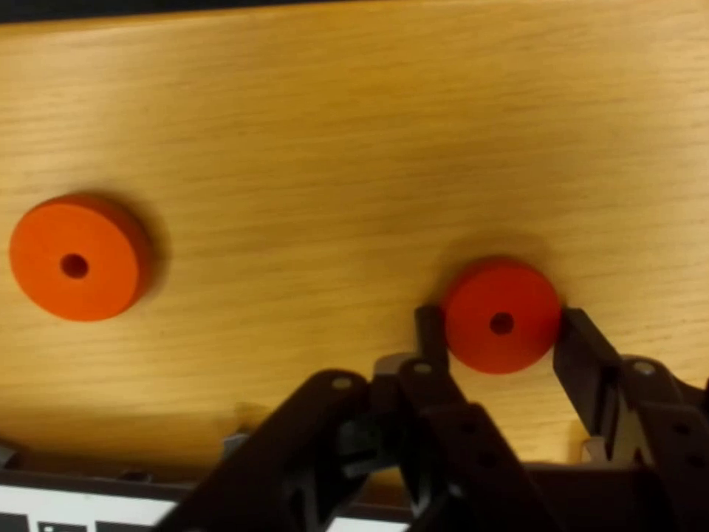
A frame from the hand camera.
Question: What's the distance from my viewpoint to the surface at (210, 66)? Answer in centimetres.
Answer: 15.0cm

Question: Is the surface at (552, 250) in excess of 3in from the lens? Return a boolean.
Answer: True

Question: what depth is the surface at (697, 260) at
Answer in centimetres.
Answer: 16.1cm

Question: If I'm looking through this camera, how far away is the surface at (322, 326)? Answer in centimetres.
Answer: 17.4cm

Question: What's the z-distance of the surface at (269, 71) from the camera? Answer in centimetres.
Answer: 15.0cm

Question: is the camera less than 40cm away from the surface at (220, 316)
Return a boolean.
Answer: True

